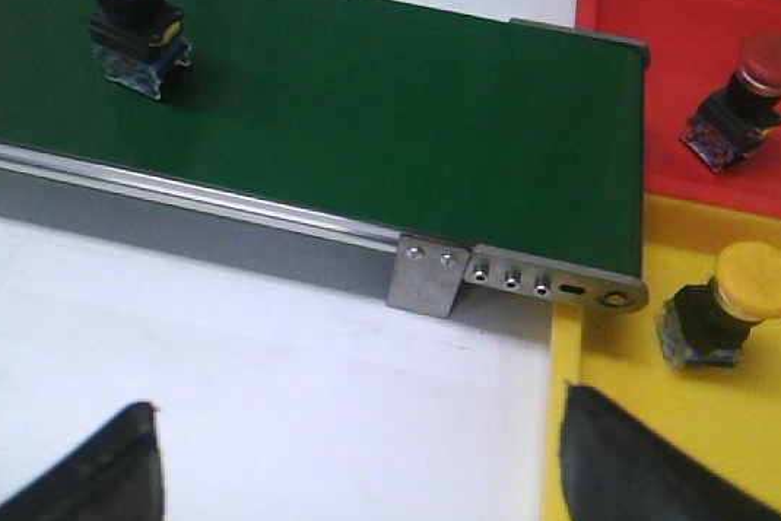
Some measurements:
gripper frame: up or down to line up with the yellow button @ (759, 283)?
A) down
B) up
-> A
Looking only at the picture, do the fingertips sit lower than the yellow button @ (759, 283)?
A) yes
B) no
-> A
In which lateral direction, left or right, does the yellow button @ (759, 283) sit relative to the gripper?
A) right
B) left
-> A
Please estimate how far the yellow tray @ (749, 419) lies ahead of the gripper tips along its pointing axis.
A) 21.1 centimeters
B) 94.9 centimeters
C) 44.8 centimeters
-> A
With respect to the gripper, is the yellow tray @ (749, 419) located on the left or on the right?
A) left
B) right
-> B
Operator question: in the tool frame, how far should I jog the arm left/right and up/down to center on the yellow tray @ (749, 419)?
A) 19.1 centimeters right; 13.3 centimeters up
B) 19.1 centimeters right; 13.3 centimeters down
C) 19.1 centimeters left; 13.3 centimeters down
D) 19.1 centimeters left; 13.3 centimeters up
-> B
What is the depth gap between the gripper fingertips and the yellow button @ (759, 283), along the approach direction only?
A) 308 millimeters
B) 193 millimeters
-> B
